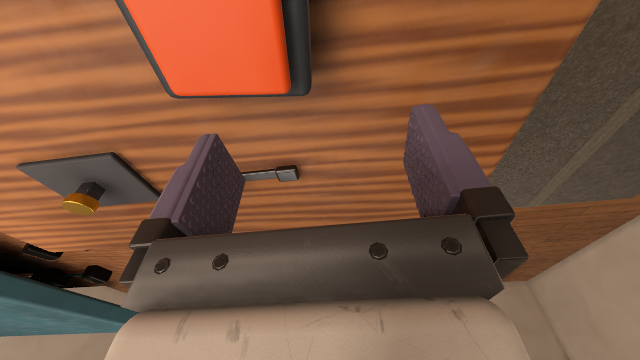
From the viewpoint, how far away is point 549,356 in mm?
2817

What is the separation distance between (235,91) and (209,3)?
54 millimetres

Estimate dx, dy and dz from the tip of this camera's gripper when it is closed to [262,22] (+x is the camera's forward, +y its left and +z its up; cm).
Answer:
(1.3, 3.2, 7.7)

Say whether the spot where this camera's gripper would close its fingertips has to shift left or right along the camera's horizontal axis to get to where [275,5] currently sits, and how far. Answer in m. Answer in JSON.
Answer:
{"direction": "left", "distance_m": 0.023}

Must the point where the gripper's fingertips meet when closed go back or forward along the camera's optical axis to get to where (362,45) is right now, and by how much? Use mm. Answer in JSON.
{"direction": "forward", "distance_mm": 78}

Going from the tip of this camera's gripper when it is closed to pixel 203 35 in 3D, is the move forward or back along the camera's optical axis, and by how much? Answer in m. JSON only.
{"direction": "forward", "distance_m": 0.018}

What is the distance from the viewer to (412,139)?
111 millimetres

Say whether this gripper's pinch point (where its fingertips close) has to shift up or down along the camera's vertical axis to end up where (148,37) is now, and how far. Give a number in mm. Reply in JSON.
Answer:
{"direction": "up", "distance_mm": 71}

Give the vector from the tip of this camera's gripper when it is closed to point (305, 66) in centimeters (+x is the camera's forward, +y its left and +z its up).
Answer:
(4.8, 0.9, 6.7)

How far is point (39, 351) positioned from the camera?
257.9cm

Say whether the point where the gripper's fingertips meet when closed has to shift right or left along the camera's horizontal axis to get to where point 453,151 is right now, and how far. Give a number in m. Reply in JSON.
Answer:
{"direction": "right", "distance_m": 0.051}

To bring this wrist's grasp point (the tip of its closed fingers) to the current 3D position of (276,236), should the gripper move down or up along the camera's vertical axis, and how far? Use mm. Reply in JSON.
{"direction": "down", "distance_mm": 33}

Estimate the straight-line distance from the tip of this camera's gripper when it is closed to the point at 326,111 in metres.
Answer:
0.14

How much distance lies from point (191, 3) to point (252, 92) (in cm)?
6.0

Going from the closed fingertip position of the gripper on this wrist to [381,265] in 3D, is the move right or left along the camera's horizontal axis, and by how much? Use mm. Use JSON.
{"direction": "right", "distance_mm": 17}

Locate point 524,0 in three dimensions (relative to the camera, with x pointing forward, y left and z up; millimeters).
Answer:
(184, -157, 138)

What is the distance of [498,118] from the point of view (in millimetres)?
269

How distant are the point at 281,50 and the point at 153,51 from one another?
83 mm

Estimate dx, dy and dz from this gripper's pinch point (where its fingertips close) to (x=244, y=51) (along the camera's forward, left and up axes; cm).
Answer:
(2.6, 4.7, 6.6)

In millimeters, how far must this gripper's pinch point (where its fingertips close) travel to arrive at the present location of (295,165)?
194
